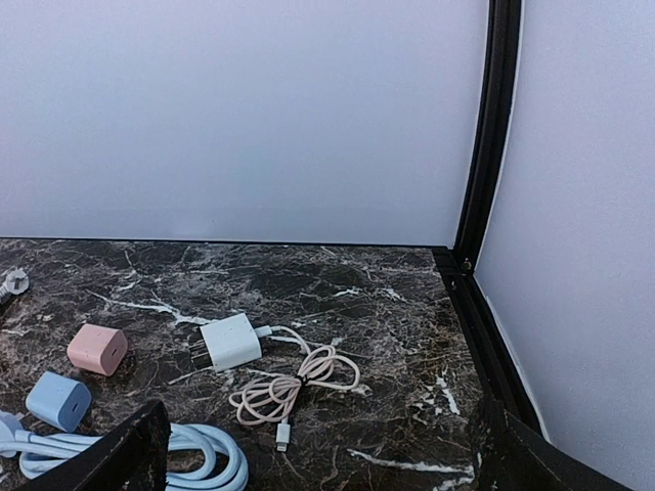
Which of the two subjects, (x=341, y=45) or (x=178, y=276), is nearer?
(x=341, y=45)

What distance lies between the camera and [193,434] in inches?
7.44

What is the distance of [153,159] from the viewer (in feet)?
1.39

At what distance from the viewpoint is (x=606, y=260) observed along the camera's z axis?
20.5 centimetres

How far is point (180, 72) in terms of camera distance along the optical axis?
14.46 inches

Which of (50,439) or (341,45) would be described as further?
(341,45)

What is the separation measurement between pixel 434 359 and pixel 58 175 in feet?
1.86

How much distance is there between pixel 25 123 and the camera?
15.36 inches

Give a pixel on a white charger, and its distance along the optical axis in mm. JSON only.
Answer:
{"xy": [231, 342], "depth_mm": 272}

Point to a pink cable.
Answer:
(292, 385)

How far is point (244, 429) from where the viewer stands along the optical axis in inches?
9.09

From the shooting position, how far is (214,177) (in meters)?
0.44

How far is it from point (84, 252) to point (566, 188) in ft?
1.94

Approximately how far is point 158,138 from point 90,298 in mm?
218

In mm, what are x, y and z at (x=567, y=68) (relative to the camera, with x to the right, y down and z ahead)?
(228, -163, 235)

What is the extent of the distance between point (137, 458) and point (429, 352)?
27.0cm

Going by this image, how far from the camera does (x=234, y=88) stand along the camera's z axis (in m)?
0.38

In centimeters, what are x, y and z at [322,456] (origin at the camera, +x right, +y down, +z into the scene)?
(0.3, 14.5, 21.3)

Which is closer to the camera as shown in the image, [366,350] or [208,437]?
[208,437]
